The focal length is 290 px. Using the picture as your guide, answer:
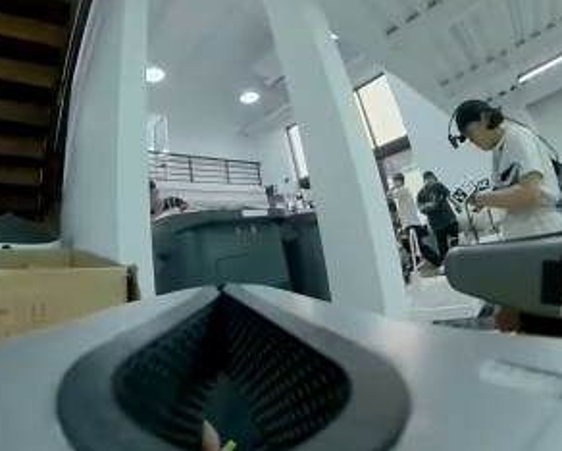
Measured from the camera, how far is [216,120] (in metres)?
6.773

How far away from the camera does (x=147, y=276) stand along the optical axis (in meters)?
0.709

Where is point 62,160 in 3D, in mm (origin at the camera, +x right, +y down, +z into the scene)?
(-1754, -449, 1873)

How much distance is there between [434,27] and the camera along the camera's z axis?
83.08 inches

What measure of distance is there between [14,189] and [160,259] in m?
1.700

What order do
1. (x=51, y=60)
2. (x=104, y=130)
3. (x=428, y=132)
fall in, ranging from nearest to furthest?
(x=104, y=130) < (x=51, y=60) < (x=428, y=132)

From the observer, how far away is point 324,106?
1.213 m

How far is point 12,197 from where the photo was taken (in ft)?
5.251

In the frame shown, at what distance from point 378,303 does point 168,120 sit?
20.011 ft

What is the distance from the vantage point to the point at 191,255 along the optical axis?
3.166 feet

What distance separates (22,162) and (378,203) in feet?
7.372

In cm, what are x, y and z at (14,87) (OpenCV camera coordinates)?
(-158.4, -75.5, 112.4)

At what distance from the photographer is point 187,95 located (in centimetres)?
610.0

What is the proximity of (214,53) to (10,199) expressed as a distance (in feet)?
16.212

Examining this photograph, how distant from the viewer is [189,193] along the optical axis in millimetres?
5914

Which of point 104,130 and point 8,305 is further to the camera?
point 104,130

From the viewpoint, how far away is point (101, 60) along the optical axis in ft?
3.219

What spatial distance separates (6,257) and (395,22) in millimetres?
3081

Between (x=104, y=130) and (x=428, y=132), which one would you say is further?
(x=428, y=132)

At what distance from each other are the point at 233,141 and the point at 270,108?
1267 mm

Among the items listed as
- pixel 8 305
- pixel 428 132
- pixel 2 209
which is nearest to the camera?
pixel 8 305

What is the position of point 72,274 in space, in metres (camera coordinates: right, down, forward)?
(-0.345, 0.103, 0.422)

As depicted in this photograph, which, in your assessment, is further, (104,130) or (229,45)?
(229,45)
